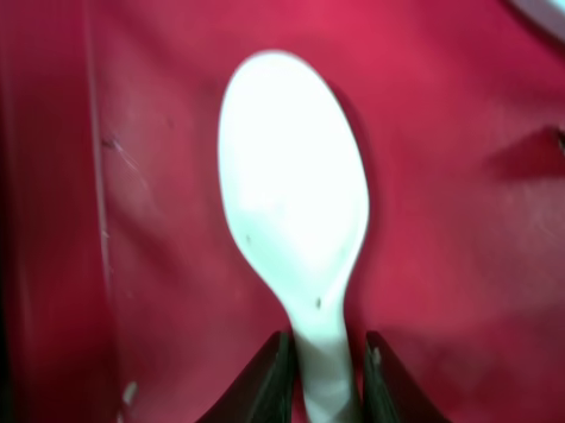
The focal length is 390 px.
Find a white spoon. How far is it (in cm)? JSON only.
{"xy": [290, 168], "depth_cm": 9.0}
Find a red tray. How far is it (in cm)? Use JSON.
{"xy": [528, 289], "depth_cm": 10.3}
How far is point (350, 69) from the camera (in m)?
0.098
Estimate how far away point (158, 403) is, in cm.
10.1
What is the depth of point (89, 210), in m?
0.096
